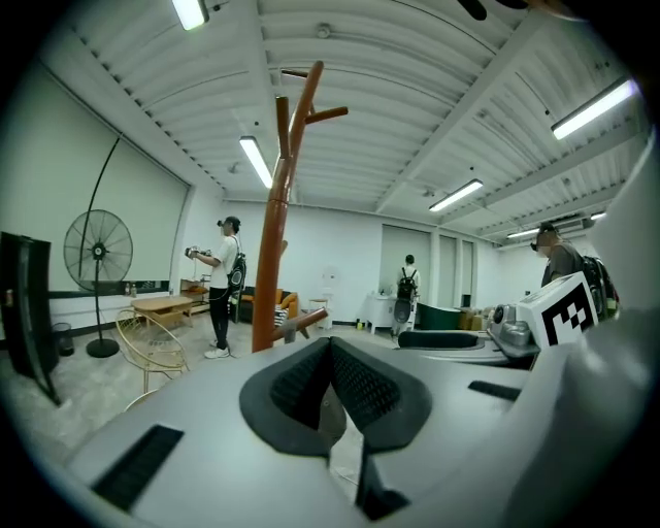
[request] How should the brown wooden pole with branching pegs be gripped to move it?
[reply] Grip it firmly around the main pole rather than by a peg, and keep it upright so it doesn't tip over.
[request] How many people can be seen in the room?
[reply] Three people
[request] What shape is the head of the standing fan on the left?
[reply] The head of the fan is round.
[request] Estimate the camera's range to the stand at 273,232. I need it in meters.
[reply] 0.26
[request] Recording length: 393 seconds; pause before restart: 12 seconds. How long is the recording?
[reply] 393 seconds
